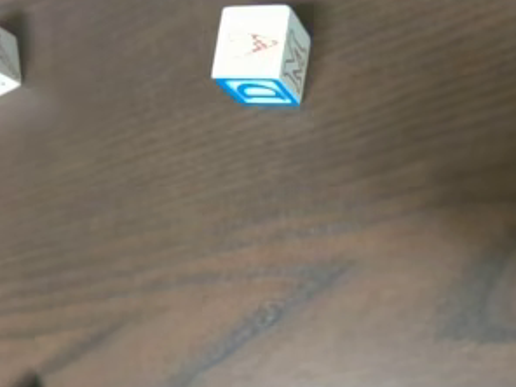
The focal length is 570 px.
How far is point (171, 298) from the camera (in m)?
0.26
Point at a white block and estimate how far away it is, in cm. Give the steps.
Position in the image: (262, 56)
Edge pixels: (261, 6), (261, 105)
Apparent span = 105 - 6 = 99 px
Real span ≈ 3.9 cm
Depth = focal length · real span / apparent span = 570 · 3.9 / 99 = 22.5 cm
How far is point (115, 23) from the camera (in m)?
0.28
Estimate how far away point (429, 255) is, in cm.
22.3
